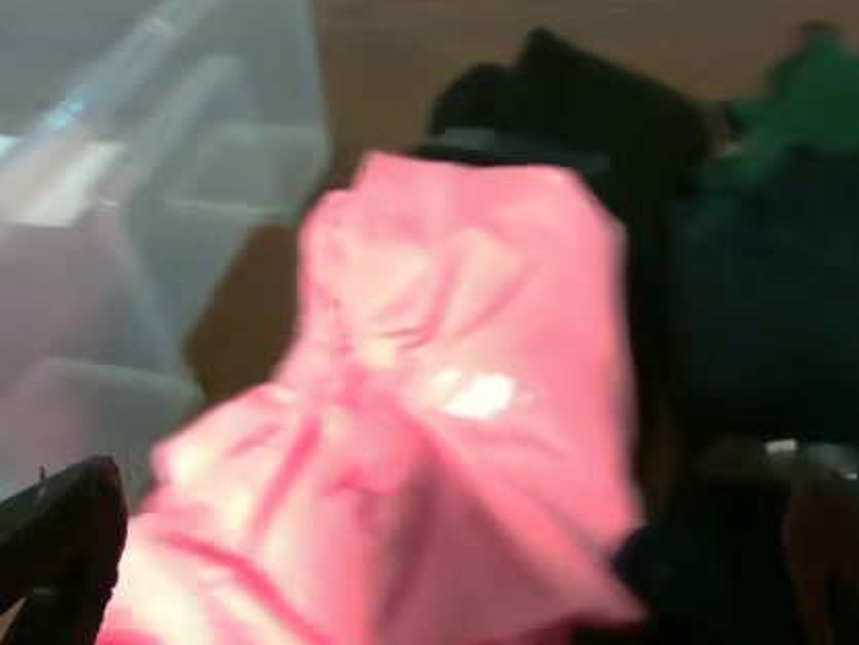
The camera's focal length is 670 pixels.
- Is the gripper currently to the right of the green garment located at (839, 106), so that it must move left?
A) No B) Yes
- A
- What about the container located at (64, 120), within 0.06m of the jaw tips?
A) No B) Yes
- A
- How much further along its pointing direction must the tool tip go to reach the level of the green garment?
A) 0.145m B) 0.218m
- B
- Before grasping, in my camera's picture, do I need to go up or down to point straight at the green garment?
A) down B) up
- B
